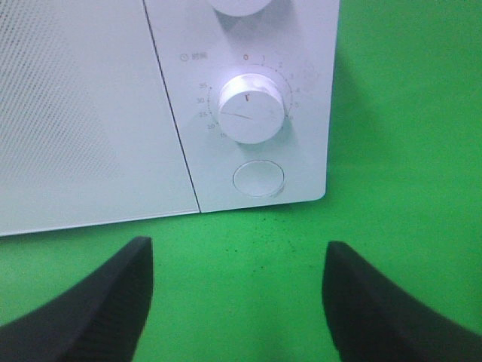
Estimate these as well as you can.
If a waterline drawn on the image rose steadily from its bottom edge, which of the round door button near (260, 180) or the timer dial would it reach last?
the timer dial
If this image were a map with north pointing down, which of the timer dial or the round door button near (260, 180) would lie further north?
the round door button
